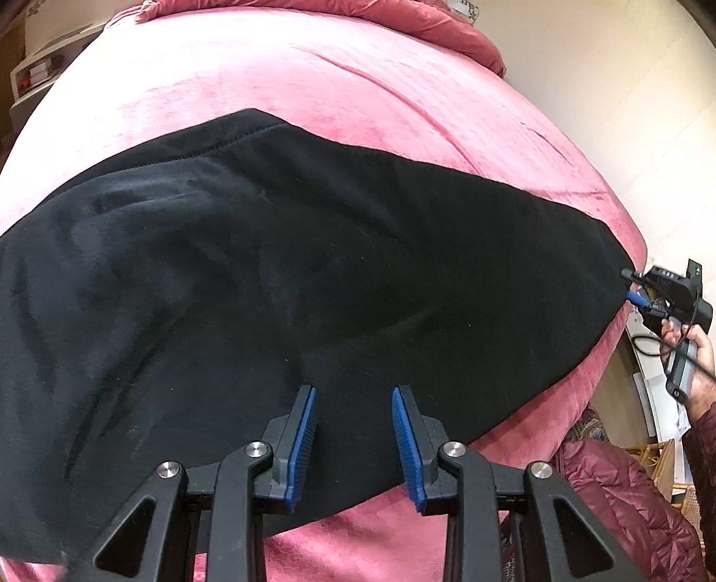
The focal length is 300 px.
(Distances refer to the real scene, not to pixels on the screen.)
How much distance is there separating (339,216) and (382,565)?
0.205 m

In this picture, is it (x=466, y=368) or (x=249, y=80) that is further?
(x=249, y=80)

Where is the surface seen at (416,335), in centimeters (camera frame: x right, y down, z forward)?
(3.3, 2.5, 16.2)

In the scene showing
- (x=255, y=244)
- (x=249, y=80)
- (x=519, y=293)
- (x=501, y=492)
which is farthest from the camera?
(x=249, y=80)

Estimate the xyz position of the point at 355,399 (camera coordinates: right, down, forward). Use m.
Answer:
(-0.001, 0.051, 0.133)

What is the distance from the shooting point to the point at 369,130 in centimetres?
27.1

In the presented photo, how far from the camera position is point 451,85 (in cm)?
49.1

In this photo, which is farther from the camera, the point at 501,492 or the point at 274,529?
the point at 274,529

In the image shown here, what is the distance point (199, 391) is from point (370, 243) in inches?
4.80

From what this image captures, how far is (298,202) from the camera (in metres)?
0.169

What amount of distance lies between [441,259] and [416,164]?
0.282ft

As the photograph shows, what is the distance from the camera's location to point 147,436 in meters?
0.091

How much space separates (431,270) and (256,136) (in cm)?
14.6

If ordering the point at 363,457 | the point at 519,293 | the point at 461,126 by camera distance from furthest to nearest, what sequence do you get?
1. the point at 461,126
2. the point at 519,293
3. the point at 363,457

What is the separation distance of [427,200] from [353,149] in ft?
0.213

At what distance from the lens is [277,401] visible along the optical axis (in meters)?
0.119

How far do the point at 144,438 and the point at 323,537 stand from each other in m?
0.099

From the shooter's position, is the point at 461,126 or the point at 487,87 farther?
the point at 487,87

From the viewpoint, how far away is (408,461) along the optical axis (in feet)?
0.254

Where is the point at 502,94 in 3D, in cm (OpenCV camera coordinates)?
(44.9, -62.4, 69.7)

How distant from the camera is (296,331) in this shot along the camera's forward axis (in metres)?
0.138

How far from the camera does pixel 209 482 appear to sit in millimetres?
60

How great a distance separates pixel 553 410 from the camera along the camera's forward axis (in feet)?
0.638
